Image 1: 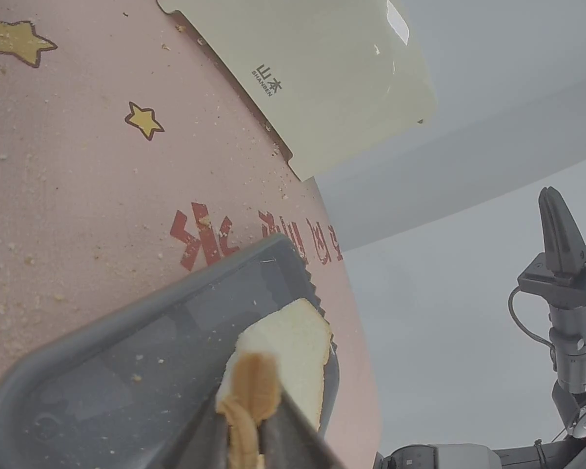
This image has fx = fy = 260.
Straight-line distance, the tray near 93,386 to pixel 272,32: 244 millimeters.
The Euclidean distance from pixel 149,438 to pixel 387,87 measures 284 millimeters.
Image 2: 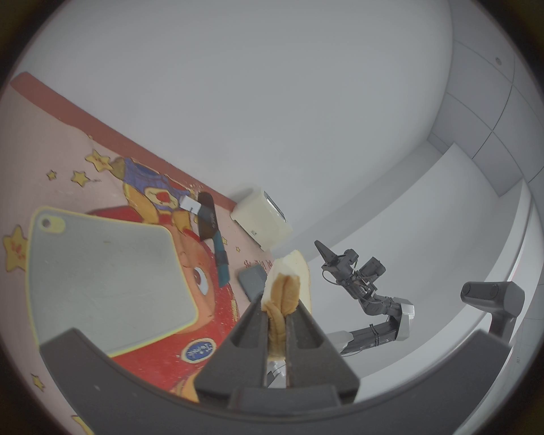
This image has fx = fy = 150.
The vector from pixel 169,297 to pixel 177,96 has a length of 457 millimeters.
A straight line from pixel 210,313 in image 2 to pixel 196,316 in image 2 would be 35 millimeters long.
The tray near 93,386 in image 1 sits 49 millimeters from the camera.
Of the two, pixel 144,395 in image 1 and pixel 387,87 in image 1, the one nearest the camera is pixel 144,395 in image 1.
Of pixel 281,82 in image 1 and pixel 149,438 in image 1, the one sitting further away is pixel 281,82 in image 1.
